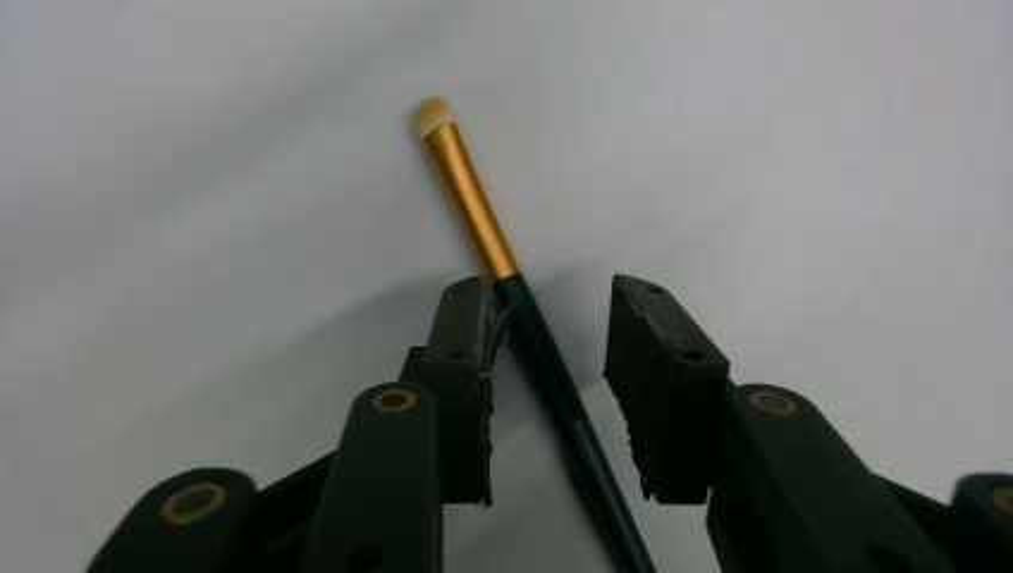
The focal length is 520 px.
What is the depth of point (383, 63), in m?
0.120
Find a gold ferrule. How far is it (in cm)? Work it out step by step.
Position in the image: (445, 146)
Edges: (438, 130), (504, 278)
Size in pixels = sqrt((504 - 438)^2 + (278 - 130)^2) = 162 px
Actual size: about 3.6 cm
Depth = focal length * actual size / size in pixels = 520 * 3.6 / 162 = 11.6 cm
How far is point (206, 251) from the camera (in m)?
0.114
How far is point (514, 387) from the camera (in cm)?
11.6
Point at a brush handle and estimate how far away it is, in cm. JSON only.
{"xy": [543, 364], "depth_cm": 11.4}
